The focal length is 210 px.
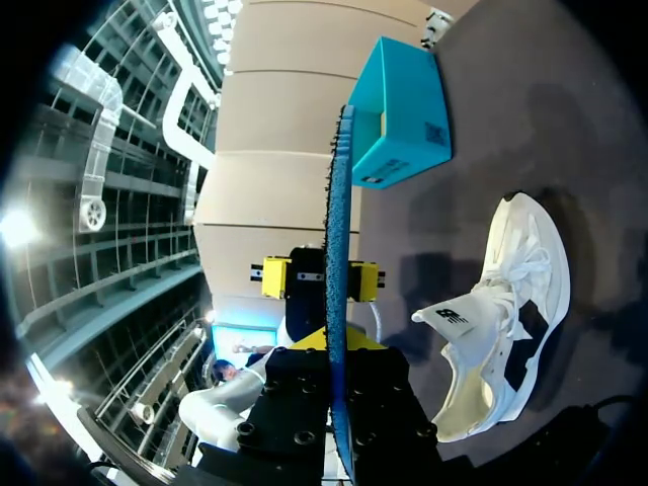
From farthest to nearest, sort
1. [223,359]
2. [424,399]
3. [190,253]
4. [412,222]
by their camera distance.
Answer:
[190,253], [223,359], [412,222], [424,399]

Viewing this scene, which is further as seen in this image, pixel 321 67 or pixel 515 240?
pixel 321 67

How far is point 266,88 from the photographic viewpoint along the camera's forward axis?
1.39m

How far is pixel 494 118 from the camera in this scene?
0.699ft

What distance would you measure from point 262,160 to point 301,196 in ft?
1.72

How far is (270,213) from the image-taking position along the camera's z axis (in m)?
1.56

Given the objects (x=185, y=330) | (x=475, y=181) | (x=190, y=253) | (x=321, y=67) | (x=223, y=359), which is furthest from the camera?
(x=190, y=253)

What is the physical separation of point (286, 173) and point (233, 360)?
1.85m

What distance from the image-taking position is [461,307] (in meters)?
0.14

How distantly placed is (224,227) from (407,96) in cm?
154.9

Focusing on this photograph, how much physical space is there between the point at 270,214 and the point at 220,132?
3.210ft

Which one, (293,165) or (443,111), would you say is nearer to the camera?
(443,111)

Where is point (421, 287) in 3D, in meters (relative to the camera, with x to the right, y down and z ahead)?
(0.181, 0.082, 0.433)

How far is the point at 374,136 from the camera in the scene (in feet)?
2.17

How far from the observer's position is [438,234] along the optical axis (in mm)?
383

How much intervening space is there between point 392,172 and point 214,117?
23.336ft

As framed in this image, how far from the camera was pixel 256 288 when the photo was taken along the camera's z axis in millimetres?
1809

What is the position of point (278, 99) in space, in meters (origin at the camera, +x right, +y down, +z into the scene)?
(-0.514, -1.302, 1.471)

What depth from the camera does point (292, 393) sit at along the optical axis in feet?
0.21

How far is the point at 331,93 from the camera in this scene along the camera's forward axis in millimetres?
1524

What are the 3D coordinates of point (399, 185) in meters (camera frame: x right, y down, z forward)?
(0.170, -0.176, 0.554)

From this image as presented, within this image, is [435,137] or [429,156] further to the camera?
[429,156]

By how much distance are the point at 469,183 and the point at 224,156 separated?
199.3 centimetres
